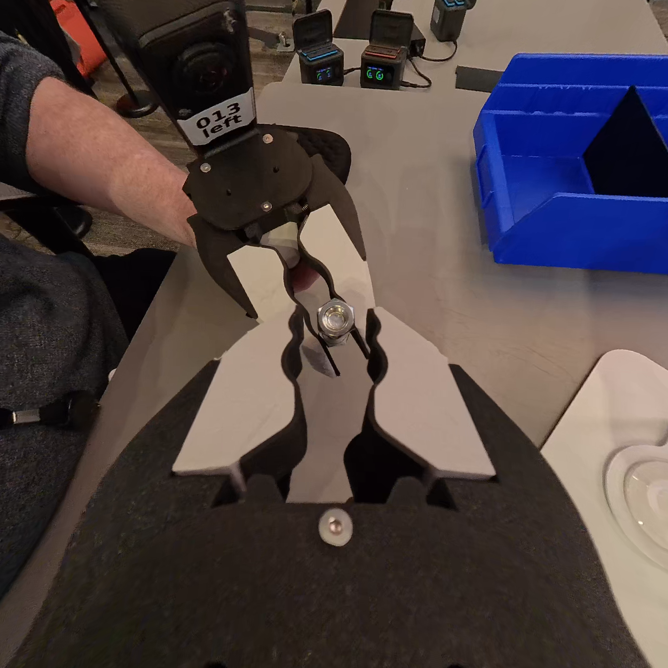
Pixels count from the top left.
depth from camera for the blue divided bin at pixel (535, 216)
About 24.1 centimetres.
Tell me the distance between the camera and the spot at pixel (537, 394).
About 25.8 centimetres.
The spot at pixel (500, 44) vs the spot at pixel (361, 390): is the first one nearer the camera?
No.
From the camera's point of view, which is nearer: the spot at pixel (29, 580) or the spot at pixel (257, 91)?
The spot at pixel (29, 580).
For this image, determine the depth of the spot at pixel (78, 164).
About 26.6 centimetres.
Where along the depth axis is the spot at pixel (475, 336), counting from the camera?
About 28.3 centimetres.
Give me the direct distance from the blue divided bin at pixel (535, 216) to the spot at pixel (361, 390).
About 21.4 centimetres.
